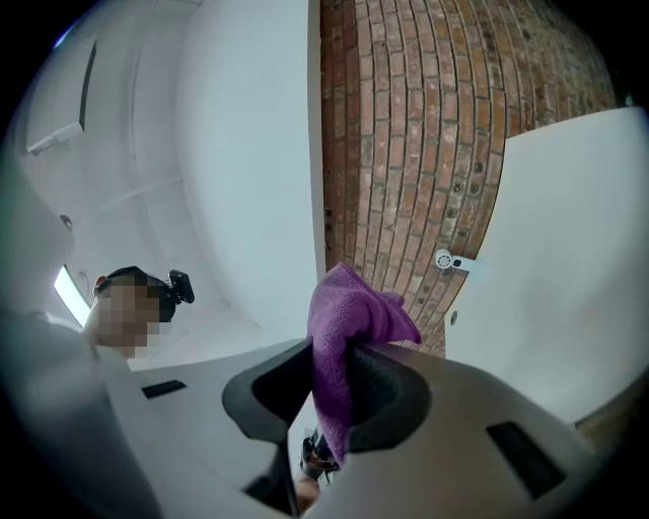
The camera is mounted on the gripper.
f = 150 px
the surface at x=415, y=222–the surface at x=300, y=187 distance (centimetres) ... 47.5
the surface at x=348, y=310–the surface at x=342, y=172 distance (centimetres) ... 65.2
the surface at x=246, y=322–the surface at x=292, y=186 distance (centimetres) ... 181.2
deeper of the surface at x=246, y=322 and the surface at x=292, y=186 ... surface at x=246, y=322
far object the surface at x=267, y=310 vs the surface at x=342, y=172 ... surface at x=267, y=310
